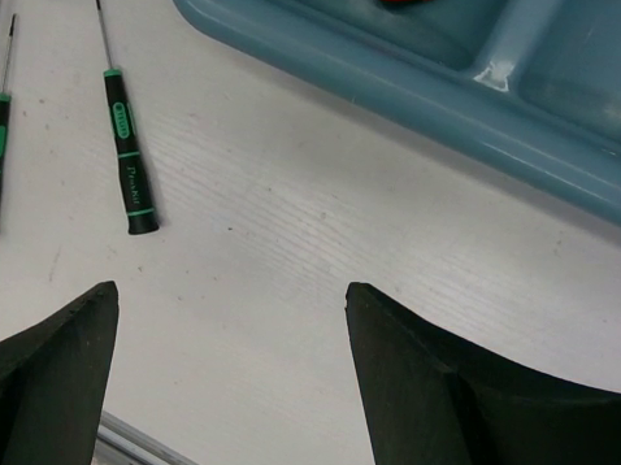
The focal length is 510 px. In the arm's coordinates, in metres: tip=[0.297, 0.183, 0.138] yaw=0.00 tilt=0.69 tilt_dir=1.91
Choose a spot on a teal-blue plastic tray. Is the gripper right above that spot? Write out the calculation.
Teal-blue plastic tray: pixel (372, 75)
Spot straight below the gripper: (302, 206)
Error right in the picture ≈ 0.037 m
Error up in the picture ≈ 0.065 m
Picture right, in the arm's axes = (cos(yaw), sin(yaw)) = (cos(0.00), sin(0.00)) = (1.000, 0.000)
Picture up, in the arm's axes = (-sin(yaw), cos(yaw)) = (0.000, 1.000)
Move = error right × picture right + error up × picture up = 0.037 × (1.000, 0.000) + 0.065 × (0.000, 1.000) = (0.037, 0.065) m
Target = tip + move = (0.297, 0.183) + (0.037, 0.065) = (0.334, 0.248) m
Distance to move = √(0.037² + 0.065²) = 0.075 m
Lined up (within 0.02 m)? 0.075 ≥ 0.02, so no
